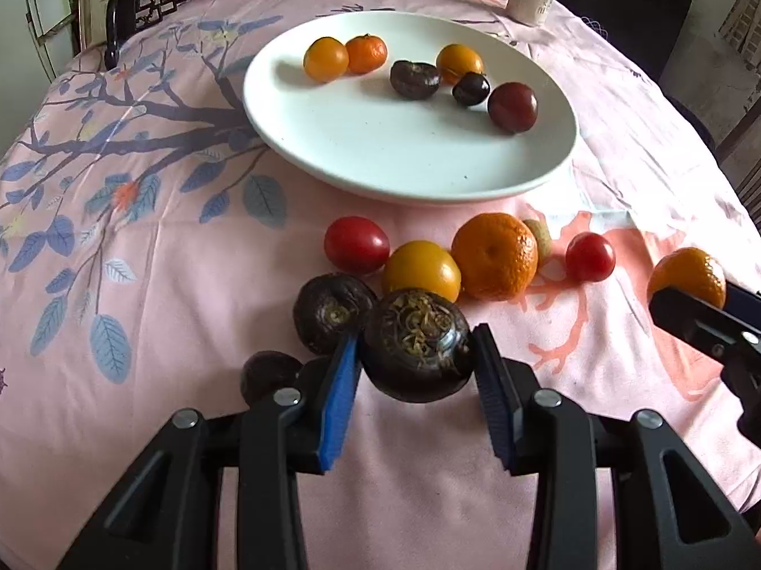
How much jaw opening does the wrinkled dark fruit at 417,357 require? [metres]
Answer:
0.04
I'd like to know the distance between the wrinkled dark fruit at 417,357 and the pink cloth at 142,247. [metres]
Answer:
0.18
